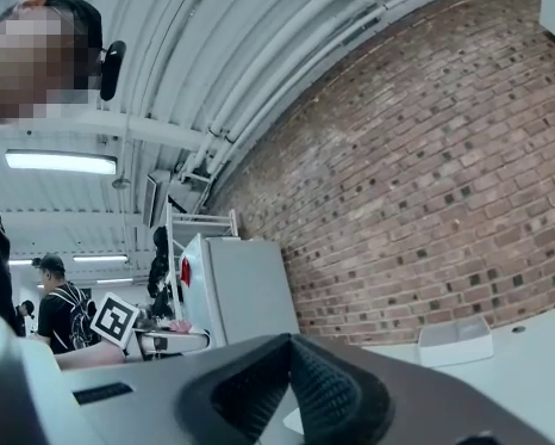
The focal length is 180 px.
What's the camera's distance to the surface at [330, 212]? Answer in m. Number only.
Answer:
1.025
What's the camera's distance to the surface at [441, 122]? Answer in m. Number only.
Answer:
0.602
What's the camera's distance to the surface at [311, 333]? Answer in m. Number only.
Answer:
1.022
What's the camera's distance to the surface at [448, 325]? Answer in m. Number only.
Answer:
0.472
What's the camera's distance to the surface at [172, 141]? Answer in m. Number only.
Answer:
1.622
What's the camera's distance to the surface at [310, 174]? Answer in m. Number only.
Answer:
1.169
